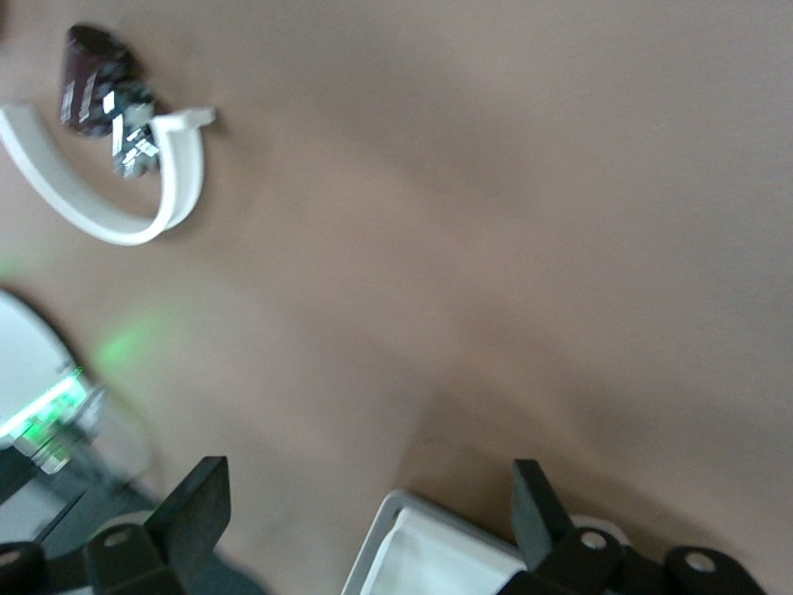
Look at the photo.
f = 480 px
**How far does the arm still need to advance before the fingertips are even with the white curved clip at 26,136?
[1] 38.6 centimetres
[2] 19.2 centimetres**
[2] 19.2 centimetres

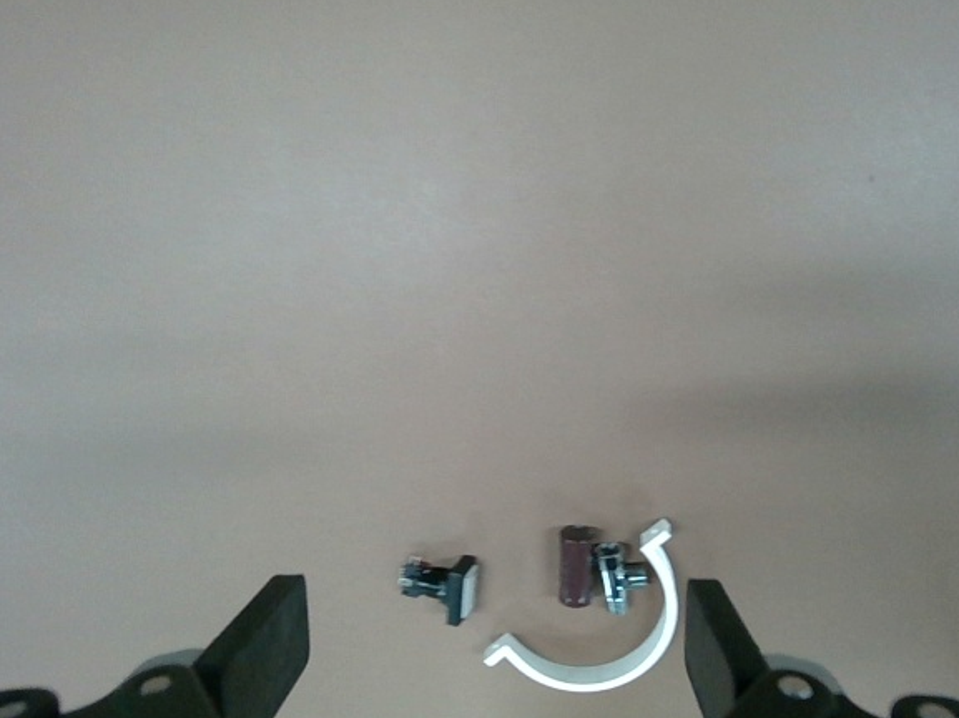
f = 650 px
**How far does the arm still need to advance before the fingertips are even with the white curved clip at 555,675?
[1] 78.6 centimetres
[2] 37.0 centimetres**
[2] 37.0 centimetres

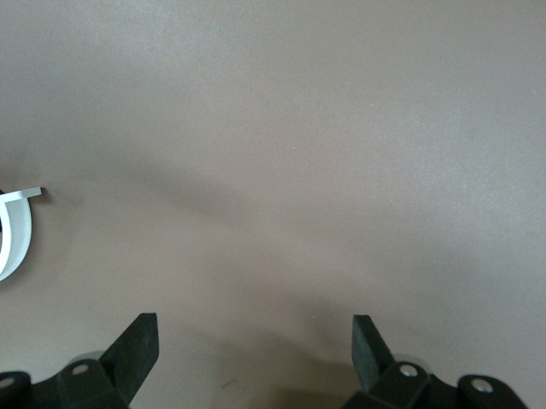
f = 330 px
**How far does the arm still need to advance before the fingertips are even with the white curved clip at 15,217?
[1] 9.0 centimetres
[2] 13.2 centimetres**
[2] 13.2 centimetres

